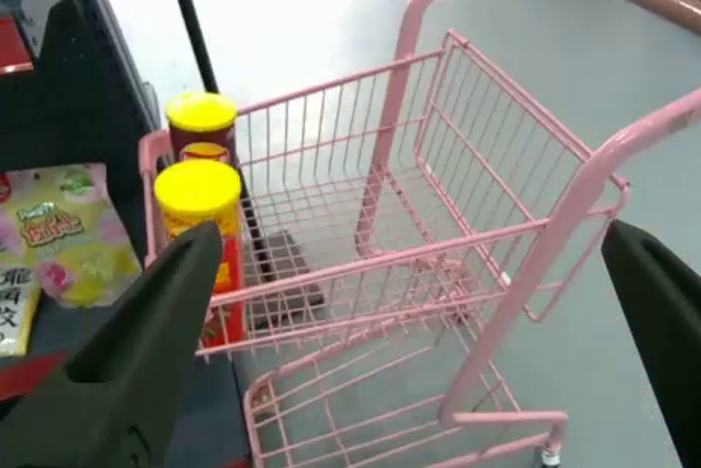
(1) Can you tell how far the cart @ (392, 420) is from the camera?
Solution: 1086 millimeters from the camera.
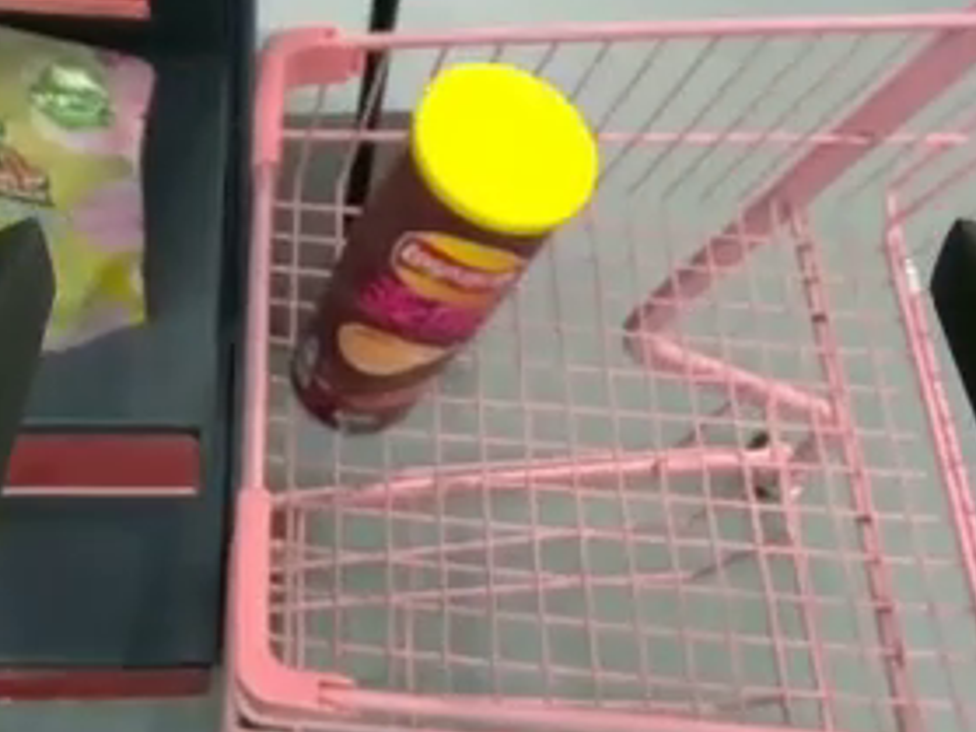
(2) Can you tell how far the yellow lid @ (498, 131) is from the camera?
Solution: 408 millimeters from the camera.
